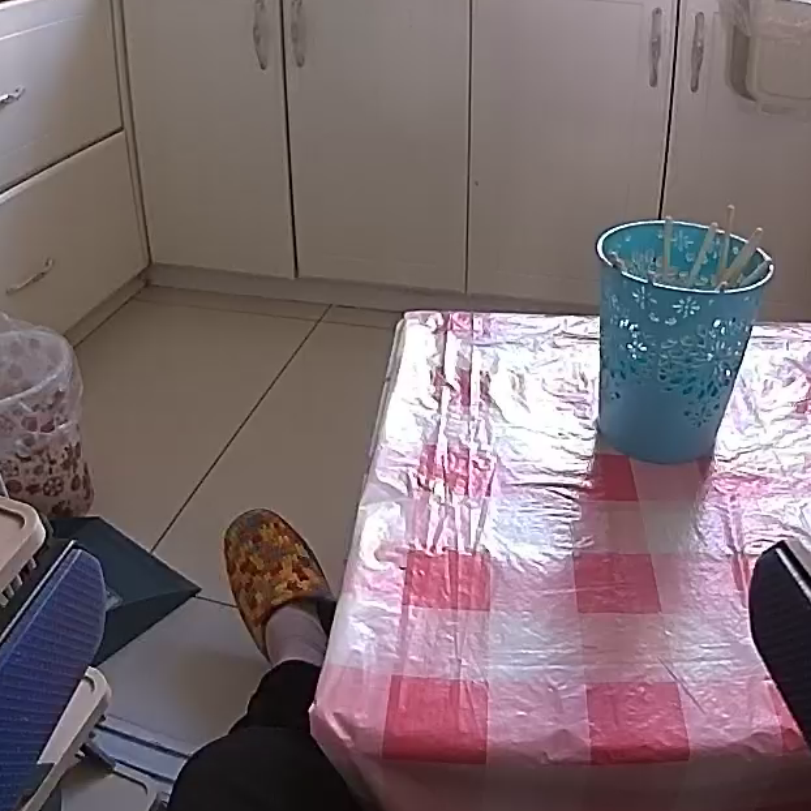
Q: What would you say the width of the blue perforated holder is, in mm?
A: 112
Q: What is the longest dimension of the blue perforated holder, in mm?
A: 191
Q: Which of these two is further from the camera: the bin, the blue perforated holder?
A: bin
